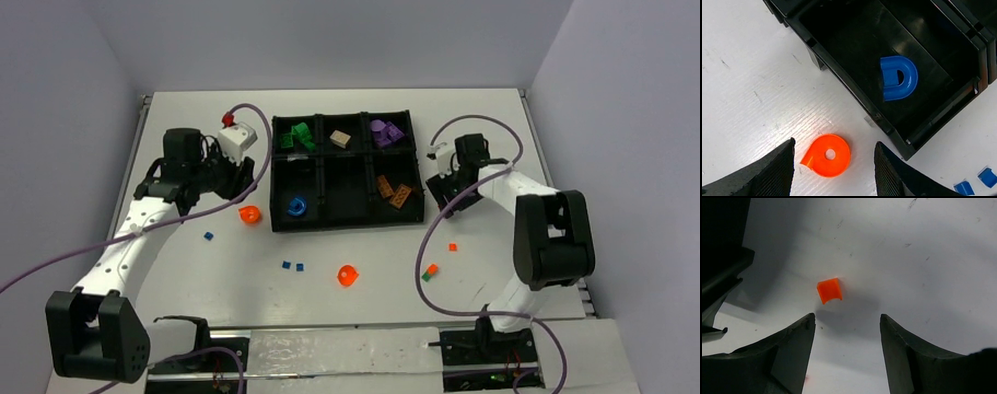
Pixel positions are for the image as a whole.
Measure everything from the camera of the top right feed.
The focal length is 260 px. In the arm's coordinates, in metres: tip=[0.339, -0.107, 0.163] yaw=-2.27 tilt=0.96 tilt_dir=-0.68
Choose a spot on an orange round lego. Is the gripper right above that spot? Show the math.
Orange round lego: at (828, 155)
Spot straight below the gripper: (843, 140)
Error right in the picture ≈ -0.017 m
Error up in the picture ≈ -0.017 m
Picture right, in the arm's axes = (cos(yaw), sin(yaw)) = (cos(-2.27), sin(-2.27)) = (-0.644, -0.765)
Picture up, in the arm's axes = (-sin(yaw), cos(yaw)) = (0.765, -0.644)
Move = error right · picture right + error up · picture up = -0.017 · (-0.644, -0.765) + (-0.017) · (0.765, -0.644) = (-0.002, 0.024) m
New position = tip + move = (0.339, -0.107) + (-0.002, 0.024) = (0.337, -0.083) m
Distance to move = √((-0.002)² + 0.024²) = 0.024 m
Lined up (within 0.02 m)? 0.024 ≥ 0.02, so no
